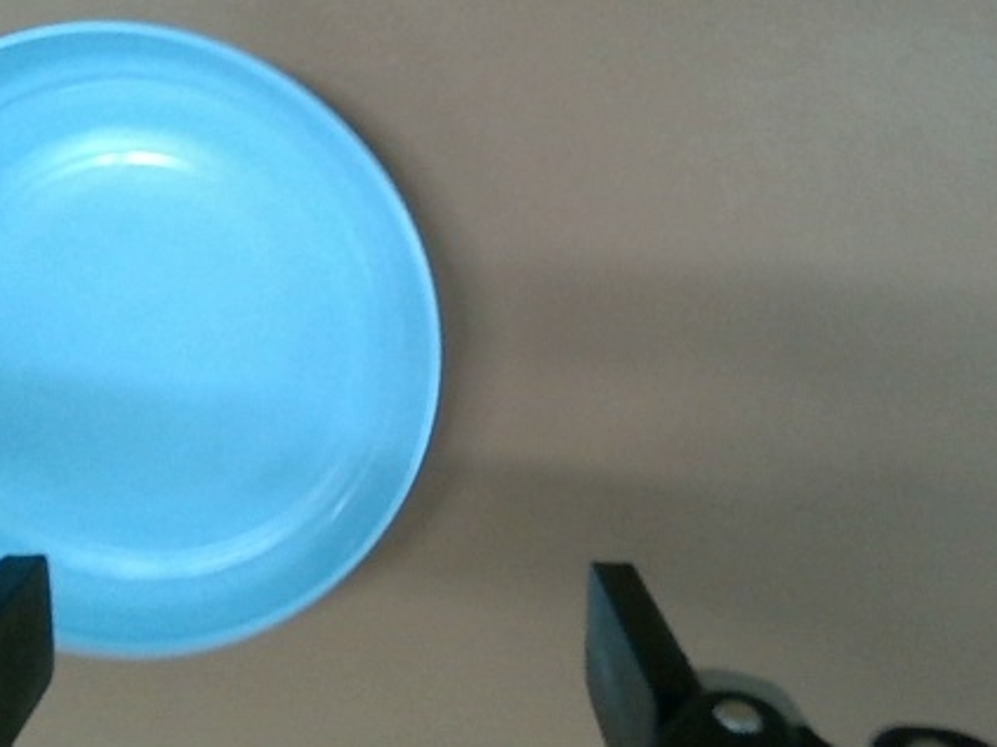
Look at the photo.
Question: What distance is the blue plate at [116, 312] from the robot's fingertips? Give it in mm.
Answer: approx. 155mm

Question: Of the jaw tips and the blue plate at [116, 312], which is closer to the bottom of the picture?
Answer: the jaw tips

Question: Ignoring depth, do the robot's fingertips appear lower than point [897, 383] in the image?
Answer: yes

